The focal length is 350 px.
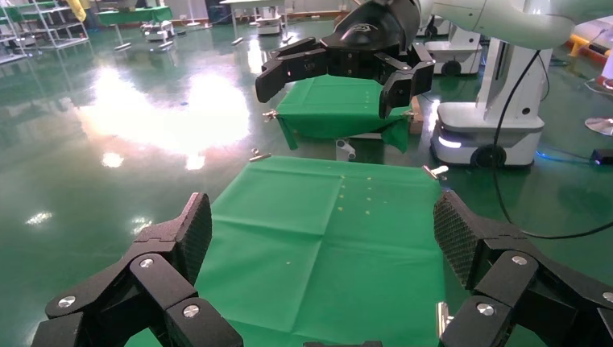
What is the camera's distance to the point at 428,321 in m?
0.639

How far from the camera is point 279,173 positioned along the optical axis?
1055 mm

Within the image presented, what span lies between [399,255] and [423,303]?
129 millimetres

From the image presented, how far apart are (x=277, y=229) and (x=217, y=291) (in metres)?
0.213

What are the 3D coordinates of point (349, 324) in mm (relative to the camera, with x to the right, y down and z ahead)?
(78, 276, 632)

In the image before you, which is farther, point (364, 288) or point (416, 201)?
point (416, 201)

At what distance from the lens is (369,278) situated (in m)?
0.722

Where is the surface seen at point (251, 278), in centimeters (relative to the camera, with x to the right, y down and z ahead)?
(-11.3, 21.8, 71.3)

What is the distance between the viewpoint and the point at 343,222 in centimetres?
87.0

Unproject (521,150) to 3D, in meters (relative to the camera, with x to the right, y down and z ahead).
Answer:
(0.983, -0.102, 1.615)

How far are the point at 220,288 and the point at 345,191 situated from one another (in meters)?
0.444

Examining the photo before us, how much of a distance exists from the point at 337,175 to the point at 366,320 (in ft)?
1.605

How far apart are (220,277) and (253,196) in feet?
0.933

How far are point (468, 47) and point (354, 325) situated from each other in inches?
117.10

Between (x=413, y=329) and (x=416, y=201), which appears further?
(x=416, y=201)

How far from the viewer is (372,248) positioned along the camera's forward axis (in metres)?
0.797

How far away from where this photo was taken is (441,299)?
2.238ft

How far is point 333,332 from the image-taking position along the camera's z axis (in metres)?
0.616

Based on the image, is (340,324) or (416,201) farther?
(416,201)

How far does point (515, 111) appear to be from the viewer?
1511 mm

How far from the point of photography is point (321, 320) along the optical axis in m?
0.634
